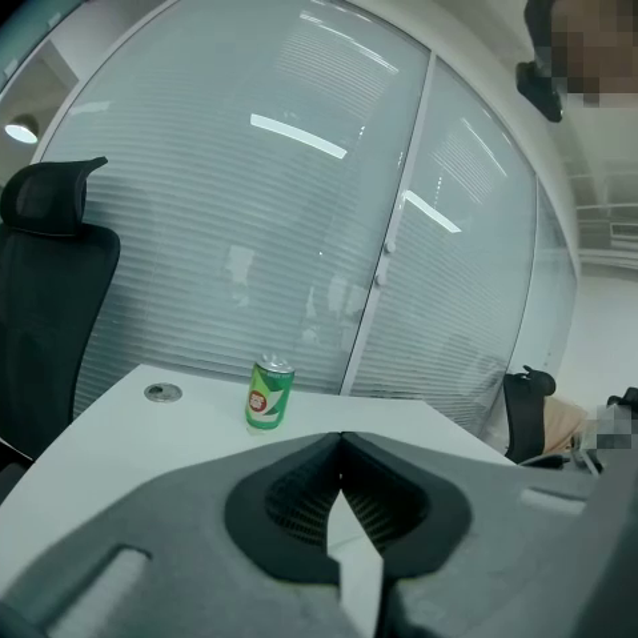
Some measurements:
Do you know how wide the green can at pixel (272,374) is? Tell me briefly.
Roughly 6.0 cm.

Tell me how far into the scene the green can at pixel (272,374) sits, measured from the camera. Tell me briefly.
It's about 27.5 cm away.

